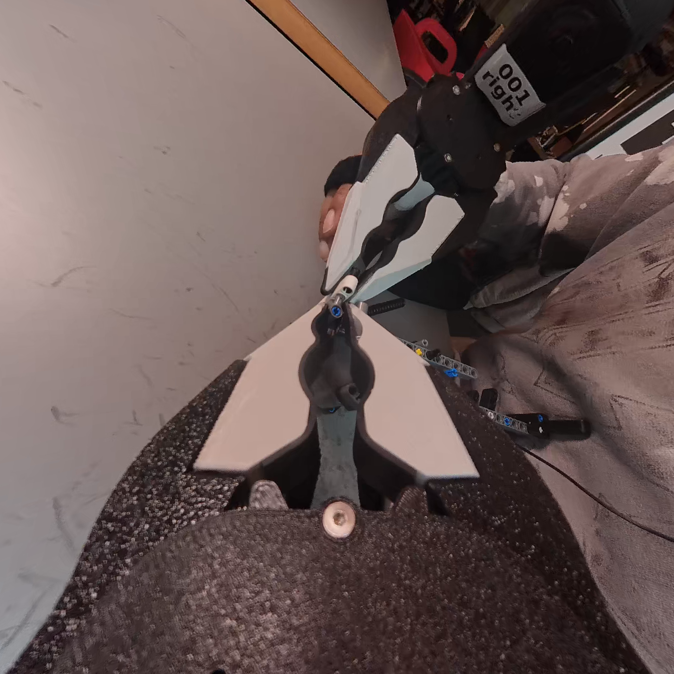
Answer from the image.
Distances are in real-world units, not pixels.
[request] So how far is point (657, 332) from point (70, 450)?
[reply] Around 12.3 inches
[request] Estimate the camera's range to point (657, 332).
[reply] Around 6.8 inches
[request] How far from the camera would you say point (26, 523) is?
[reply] Around 3.9 inches
